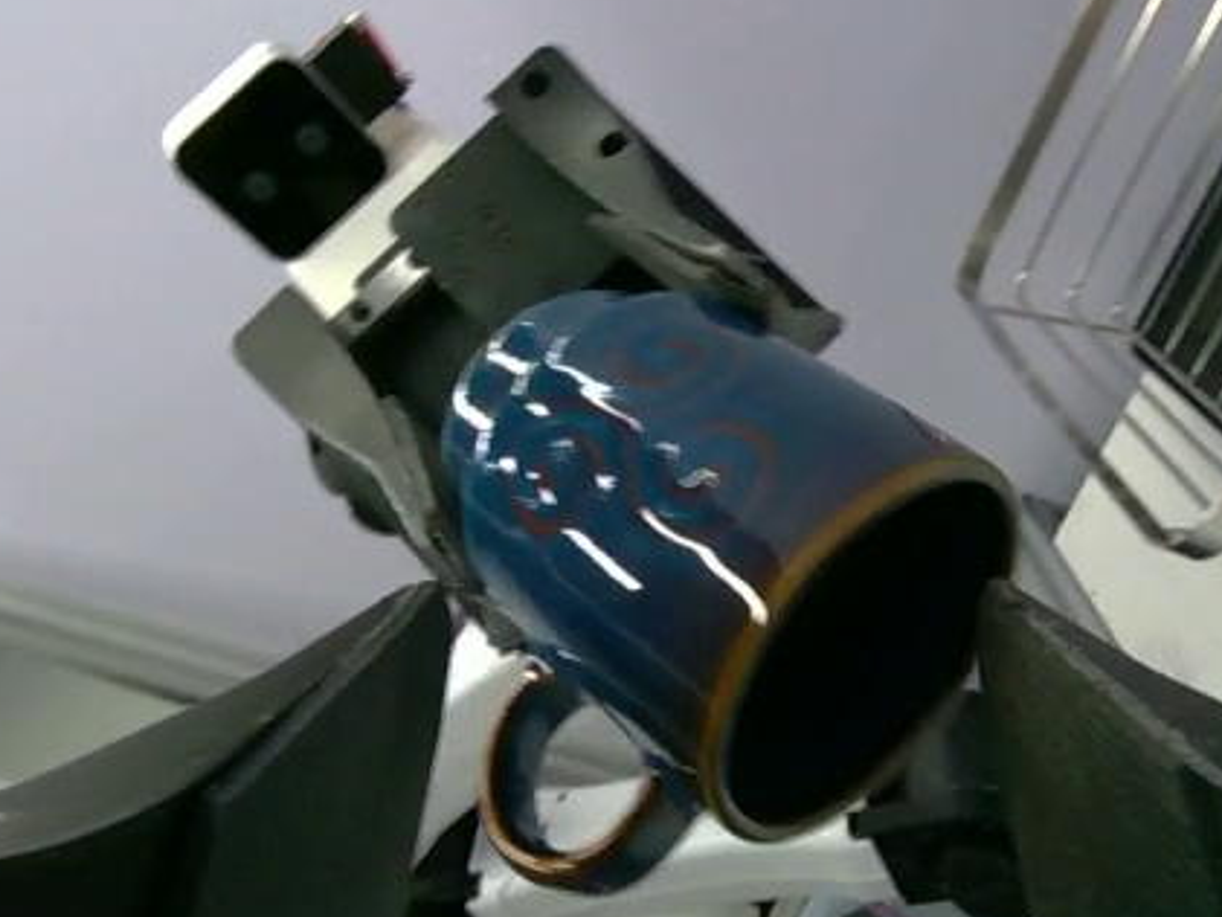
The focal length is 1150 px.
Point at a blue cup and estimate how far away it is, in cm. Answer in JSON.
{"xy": [738, 555], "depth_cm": 14.1}
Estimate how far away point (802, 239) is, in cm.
69.7
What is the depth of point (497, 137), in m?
0.269
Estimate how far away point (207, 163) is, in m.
0.273
